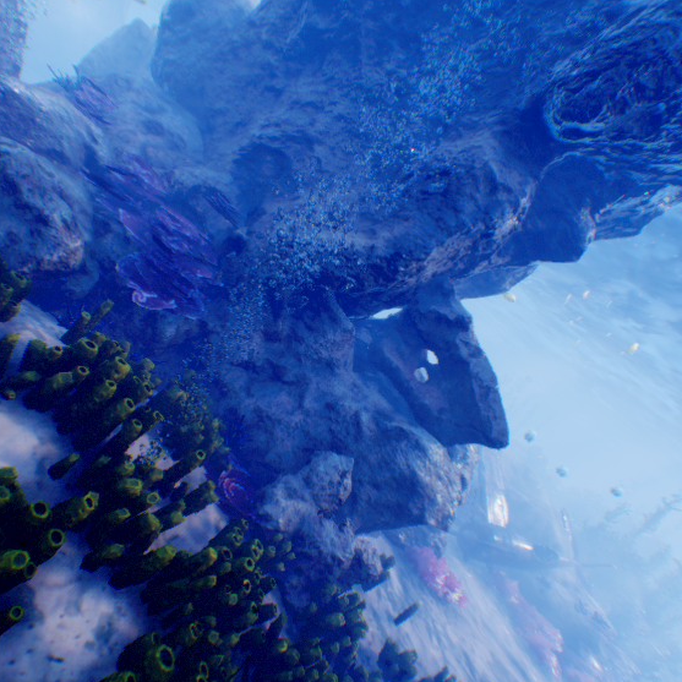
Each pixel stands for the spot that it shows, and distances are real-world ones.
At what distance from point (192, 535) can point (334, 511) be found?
2824 mm

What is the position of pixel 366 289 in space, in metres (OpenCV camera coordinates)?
(0.46, -0.94, 7.18)

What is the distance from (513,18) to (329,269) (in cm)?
549

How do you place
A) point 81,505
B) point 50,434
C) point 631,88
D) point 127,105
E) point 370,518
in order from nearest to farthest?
point 81,505, point 50,434, point 631,88, point 370,518, point 127,105

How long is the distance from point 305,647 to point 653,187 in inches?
390

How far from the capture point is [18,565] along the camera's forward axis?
237 centimetres

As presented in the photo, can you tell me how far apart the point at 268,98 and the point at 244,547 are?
30.3 feet

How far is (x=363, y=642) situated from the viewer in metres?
6.49

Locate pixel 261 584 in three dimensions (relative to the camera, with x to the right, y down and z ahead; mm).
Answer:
(-914, 2783, 4441)

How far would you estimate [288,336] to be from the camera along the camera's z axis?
7.40 meters

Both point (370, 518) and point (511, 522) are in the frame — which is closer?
point (370, 518)

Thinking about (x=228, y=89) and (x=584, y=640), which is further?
(x=584, y=640)

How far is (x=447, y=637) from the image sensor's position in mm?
8508

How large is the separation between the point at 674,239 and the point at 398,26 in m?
12.7

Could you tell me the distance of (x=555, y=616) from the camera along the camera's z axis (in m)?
15.1

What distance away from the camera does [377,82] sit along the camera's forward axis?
314 inches

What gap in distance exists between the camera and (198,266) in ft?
21.2

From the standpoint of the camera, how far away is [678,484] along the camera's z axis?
61075 millimetres

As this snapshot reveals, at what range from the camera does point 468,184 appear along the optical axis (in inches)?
258

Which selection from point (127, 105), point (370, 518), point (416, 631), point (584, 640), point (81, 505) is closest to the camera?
point (81, 505)

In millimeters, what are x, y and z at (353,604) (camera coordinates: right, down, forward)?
(171, 3846, 5724)

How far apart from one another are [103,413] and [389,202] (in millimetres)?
5749

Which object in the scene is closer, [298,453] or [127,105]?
[298,453]
